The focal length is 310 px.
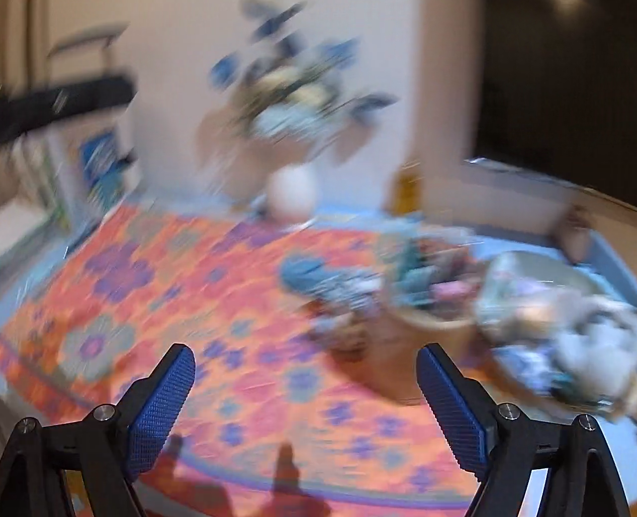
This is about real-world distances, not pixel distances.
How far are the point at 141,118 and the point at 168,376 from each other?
737mm

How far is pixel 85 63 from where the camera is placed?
1.664 feet

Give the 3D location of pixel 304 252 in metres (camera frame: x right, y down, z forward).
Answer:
(-0.023, -0.009, 0.503)

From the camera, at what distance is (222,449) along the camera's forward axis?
241mm

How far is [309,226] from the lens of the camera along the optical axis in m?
0.57

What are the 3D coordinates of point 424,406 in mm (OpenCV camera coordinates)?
(110, 151, 279)

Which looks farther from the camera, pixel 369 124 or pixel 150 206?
pixel 150 206

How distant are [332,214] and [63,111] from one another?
556 mm

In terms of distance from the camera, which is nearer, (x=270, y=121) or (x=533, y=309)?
(x=533, y=309)

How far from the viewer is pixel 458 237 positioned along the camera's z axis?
533mm

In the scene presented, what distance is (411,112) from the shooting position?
516 millimetres

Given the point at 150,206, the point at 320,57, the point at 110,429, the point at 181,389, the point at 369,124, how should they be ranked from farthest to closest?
the point at 150,206, the point at 369,124, the point at 320,57, the point at 181,389, the point at 110,429

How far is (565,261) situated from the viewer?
1.670 ft

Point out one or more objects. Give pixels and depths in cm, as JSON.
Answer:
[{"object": "orange cloth", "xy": [219, 309], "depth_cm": 39.6}]

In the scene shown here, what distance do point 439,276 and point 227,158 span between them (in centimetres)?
54.0

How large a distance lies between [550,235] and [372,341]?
58.5 cm

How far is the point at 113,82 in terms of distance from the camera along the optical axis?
0.332ft

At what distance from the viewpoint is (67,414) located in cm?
23.3
